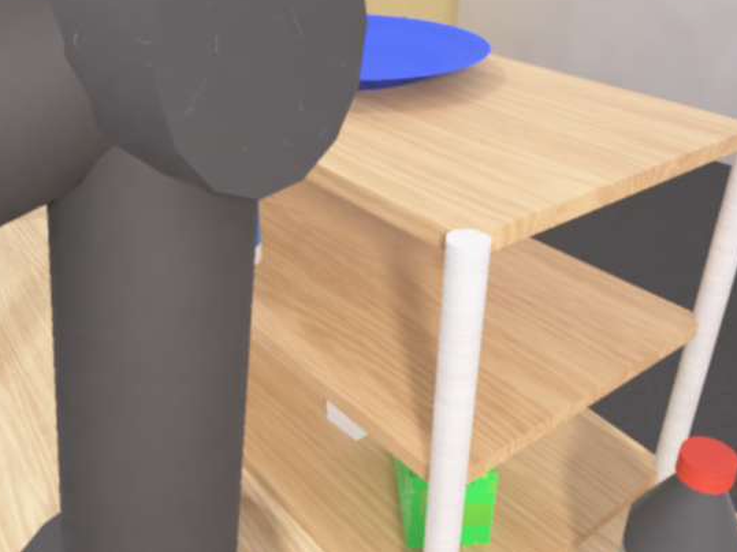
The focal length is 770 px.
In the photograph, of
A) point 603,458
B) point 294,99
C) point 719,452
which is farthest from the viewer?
point 603,458

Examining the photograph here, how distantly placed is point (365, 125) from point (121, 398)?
268 millimetres

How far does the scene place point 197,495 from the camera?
29.8cm

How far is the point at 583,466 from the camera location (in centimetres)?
64.4

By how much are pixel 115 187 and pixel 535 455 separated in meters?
0.501

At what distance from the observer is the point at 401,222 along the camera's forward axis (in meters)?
0.382

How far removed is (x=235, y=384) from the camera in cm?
29.7

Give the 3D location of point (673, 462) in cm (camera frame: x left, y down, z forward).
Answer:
(-25.1, 15.4, 62.7)

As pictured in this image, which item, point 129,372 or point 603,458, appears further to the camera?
point 603,458

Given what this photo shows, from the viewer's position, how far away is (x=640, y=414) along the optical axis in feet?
6.407

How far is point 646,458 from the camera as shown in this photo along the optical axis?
2.143ft

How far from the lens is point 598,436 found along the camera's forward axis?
67.7cm

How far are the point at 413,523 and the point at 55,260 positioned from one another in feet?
1.204

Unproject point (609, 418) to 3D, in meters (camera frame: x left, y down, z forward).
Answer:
(-0.612, 0.363, 1.937)

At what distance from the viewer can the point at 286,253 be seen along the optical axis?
65.3 cm

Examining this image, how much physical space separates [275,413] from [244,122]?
1.638 feet
